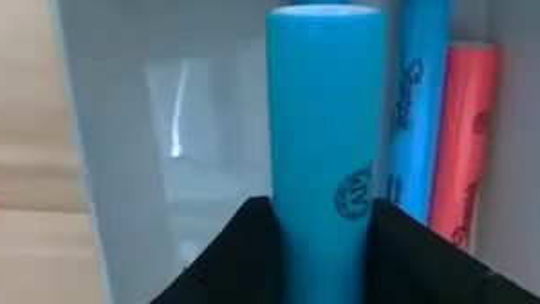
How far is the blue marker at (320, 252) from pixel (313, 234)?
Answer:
0.003 metres
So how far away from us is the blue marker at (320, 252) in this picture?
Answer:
0.093 metres
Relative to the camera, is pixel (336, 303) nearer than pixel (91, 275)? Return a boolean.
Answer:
true
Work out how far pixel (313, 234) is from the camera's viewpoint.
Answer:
0.093 metres
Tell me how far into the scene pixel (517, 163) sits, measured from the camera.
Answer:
0.203 metres
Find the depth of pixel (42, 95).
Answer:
0.204 metres
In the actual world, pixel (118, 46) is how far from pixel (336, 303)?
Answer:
0.130 metres
